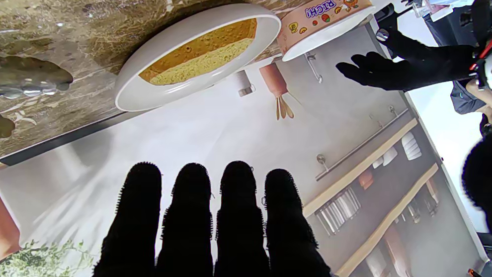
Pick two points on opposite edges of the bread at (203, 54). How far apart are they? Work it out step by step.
Real size ≈ 15.7 cm
Edge pixels: (147, 81), (255, 30)
Size in pixels = √((255 − 147)² + (81 − 30)²) = 119 px
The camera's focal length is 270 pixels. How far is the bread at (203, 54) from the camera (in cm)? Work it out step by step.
Distance from the camera = focal length × real size ÷ size in pixels = 270 × 15.7 ÷ 119 = 35.6 cm
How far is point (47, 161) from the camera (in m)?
0.549
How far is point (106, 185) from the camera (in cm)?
59.2
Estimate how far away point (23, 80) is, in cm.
22.1
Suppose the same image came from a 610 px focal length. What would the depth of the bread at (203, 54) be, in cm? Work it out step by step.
Distance from the camera = focal length × real size ÷ size in pixels = 610 × 15.7 ÷ 119 = 80.5 cm
